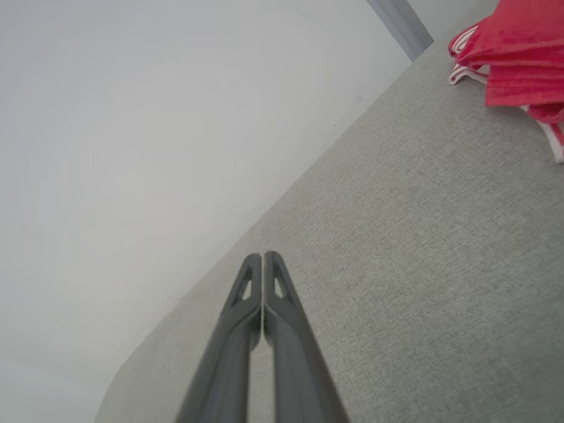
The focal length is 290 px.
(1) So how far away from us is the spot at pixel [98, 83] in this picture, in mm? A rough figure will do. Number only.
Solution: 417
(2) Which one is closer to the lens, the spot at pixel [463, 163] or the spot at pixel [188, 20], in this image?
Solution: spot at pixel [463, 163]
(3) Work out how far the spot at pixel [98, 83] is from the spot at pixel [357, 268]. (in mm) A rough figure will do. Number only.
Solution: 456
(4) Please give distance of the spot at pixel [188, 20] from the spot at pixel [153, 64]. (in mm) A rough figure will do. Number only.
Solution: 83
